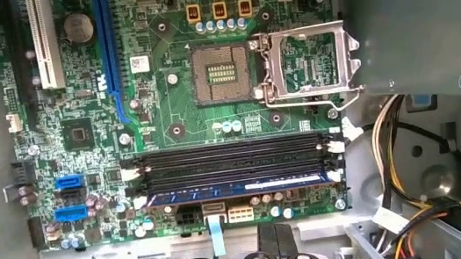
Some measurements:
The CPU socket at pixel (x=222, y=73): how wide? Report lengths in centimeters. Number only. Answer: 4.0
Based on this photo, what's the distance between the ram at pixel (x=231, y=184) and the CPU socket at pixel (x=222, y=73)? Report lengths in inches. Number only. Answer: 3.2
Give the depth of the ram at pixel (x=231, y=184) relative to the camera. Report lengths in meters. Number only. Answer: 0.255
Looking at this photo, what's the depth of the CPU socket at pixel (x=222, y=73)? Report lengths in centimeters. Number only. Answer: 25.3
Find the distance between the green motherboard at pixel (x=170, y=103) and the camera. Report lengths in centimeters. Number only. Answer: 25.4
